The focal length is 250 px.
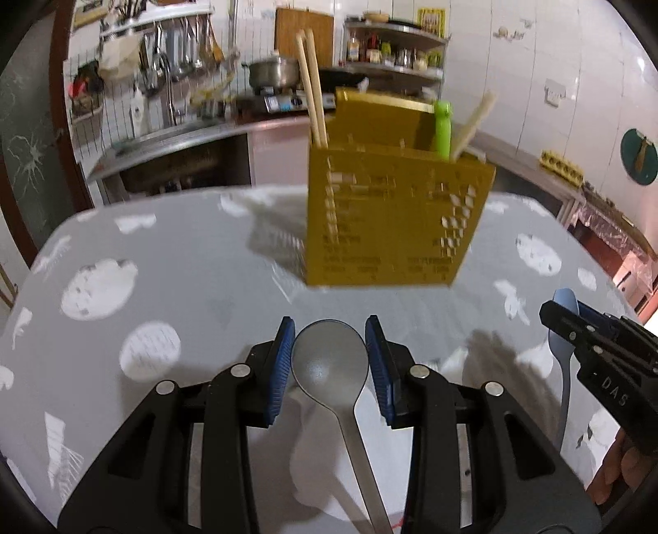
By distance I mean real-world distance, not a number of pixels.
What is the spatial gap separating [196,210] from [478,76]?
1909mm

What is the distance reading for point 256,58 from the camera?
1.072 meters

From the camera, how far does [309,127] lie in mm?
1019

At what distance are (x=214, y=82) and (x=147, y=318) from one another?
4.489 ft

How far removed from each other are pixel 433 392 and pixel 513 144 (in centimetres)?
187.0

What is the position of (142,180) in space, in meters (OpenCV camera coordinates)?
(-0.686, -0.300, 0.713)

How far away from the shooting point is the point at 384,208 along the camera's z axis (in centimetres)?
18.6

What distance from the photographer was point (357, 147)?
0.513ft

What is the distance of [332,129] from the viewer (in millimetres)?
210

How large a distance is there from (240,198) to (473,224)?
0.293 meters

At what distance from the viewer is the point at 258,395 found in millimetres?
67

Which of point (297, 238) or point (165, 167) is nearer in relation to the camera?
point (297, 238)

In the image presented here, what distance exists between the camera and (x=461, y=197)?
18.2cm

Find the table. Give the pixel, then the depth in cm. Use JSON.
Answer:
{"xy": [165, 267], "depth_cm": 23.3}

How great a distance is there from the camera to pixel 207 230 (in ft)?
0.931

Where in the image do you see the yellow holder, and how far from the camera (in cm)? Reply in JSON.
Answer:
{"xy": [395, 222], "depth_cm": 19.4}

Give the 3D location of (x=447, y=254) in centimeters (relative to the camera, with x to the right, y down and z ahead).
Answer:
(11.1, -0.7, 21.9)

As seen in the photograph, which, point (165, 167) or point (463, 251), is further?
point (165, 167)

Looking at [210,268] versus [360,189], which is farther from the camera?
[210,268]

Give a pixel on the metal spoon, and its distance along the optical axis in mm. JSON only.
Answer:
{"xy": [330, 366], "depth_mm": 106}
